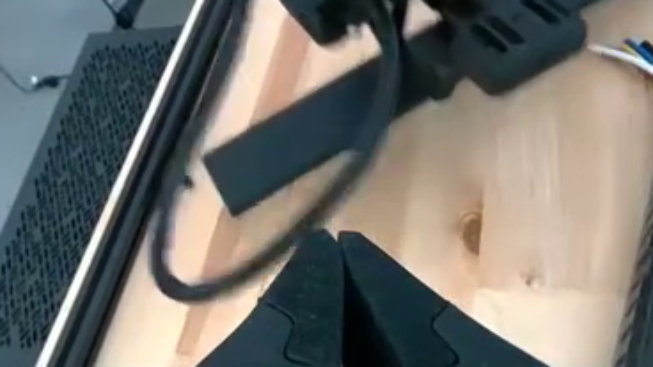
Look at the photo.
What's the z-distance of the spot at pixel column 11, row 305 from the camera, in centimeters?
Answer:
71.3 cm.
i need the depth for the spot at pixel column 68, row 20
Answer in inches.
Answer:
76.2 in.
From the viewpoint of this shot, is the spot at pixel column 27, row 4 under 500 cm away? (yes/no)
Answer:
Yes.
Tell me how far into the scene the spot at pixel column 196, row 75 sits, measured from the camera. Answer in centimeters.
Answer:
46.6 cm.
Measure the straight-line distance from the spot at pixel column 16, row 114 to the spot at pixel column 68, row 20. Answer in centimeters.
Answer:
41.0 cm.
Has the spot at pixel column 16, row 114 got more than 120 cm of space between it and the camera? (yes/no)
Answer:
Yes.
